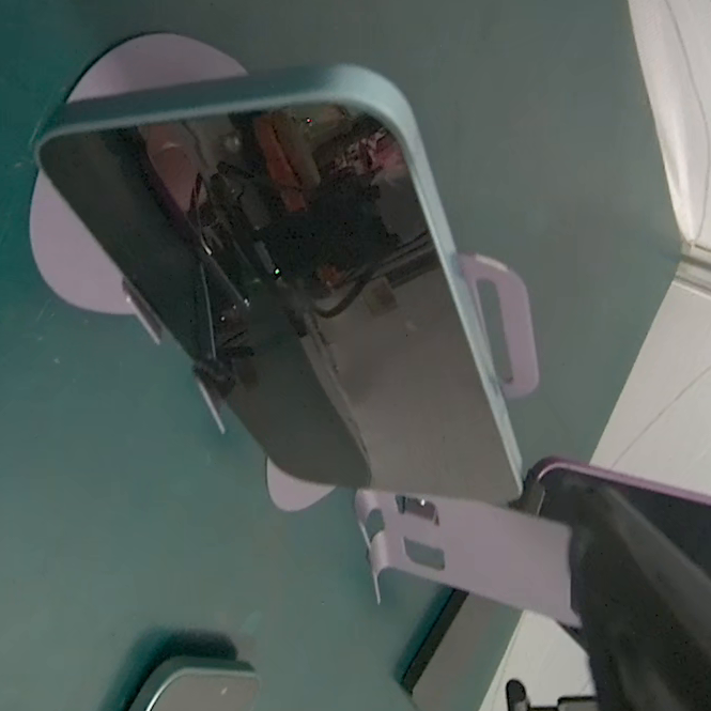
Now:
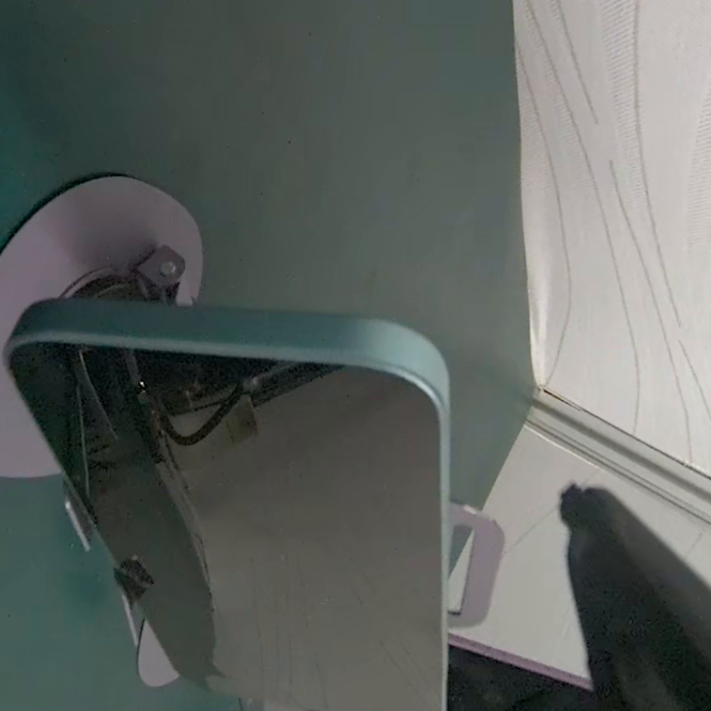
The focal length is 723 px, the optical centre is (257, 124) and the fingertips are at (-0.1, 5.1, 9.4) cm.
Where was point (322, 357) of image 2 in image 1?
[289, 100]
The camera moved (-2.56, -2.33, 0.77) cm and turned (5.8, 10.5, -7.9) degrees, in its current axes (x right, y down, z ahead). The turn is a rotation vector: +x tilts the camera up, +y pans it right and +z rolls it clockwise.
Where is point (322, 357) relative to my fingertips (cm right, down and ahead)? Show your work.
Match in image 1: (289, 100)
Lens distortion: small, but non-square pixels can throw off triangulation
Depth: about 10.0 cm
Right of the camera: about 0.9 cm
Down from the camera: about 3.0 cm
From the fingertips = (right, down, depth) - fingertips = (0.9, 3.0, 10.0) - (-0.1, 5.1, 9.4) = (1.0, -2.1, 0.6) cm
Between the fingers? maybe
